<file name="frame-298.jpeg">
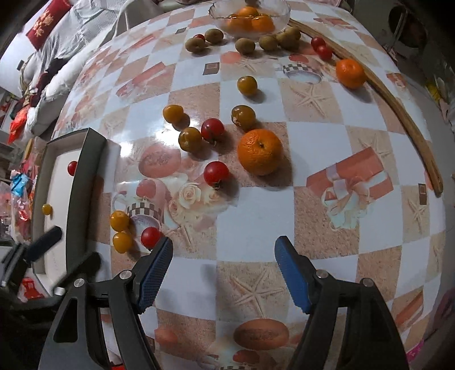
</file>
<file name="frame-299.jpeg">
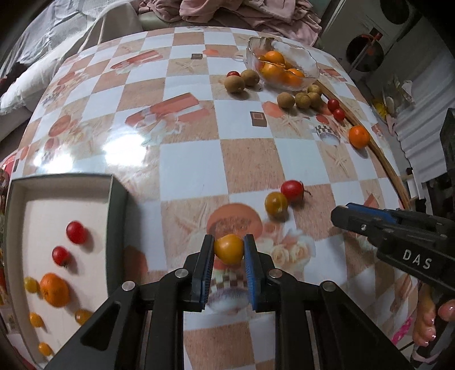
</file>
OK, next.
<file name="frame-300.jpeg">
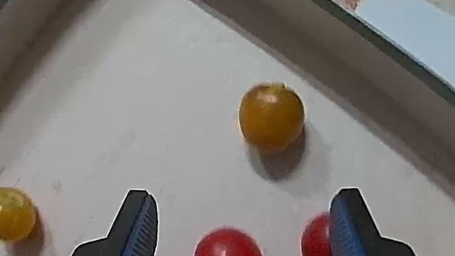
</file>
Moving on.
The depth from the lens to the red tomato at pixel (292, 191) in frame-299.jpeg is 0.164 m.
